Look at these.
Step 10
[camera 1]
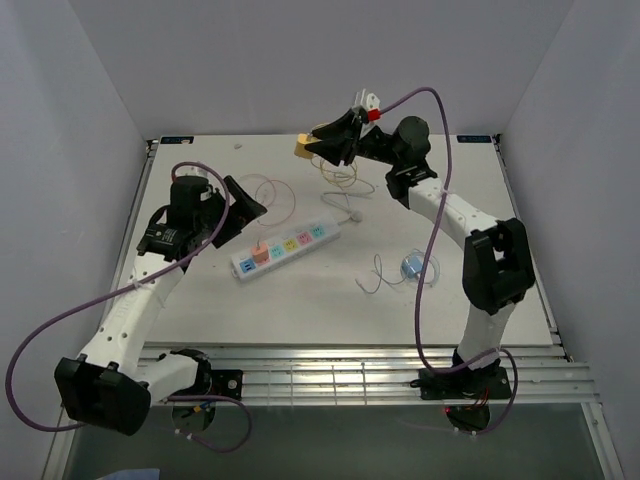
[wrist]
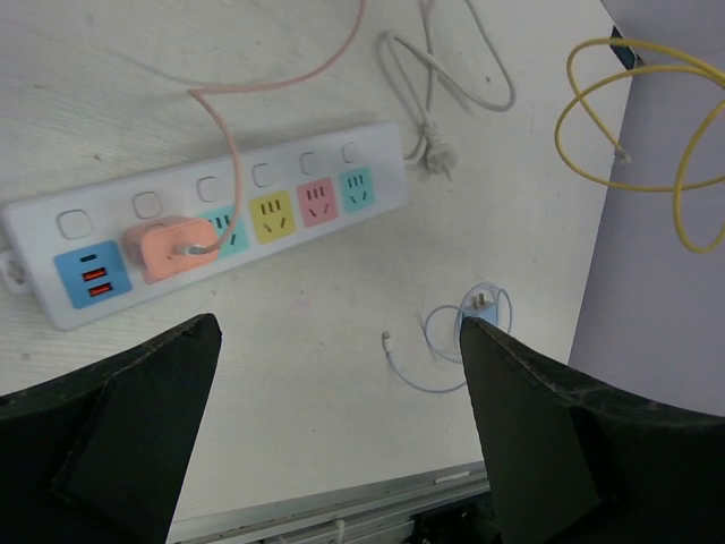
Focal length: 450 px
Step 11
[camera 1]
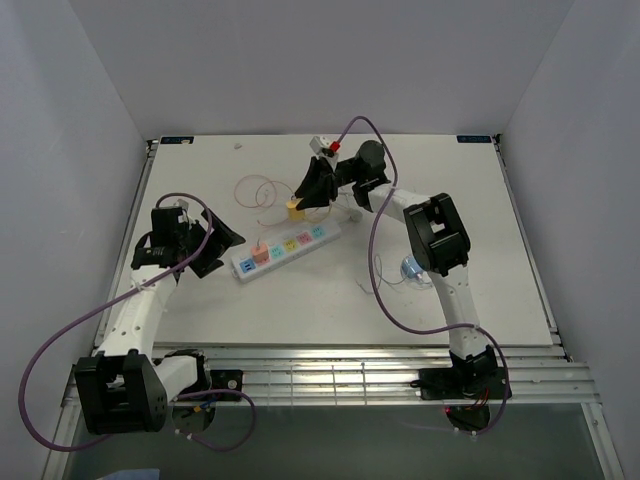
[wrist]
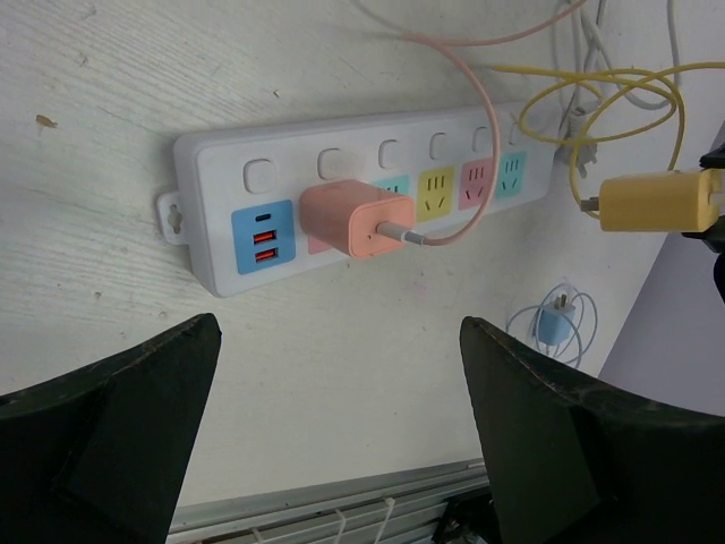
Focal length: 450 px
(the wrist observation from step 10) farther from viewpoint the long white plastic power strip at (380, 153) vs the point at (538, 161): the point at (538, 161)
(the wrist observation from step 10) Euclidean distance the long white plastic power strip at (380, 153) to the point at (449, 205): 14.8 centimetres
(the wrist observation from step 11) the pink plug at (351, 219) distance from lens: 20.3 centimetres
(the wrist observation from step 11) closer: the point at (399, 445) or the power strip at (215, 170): the power strip at (215, 170)
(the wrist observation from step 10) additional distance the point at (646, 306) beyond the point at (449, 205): 23.0 centimetres
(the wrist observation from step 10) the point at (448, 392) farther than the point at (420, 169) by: 9.5 centimetres
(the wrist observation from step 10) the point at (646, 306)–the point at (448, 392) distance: 42.0 centimetres
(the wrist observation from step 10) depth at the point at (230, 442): 37.7 centimetres
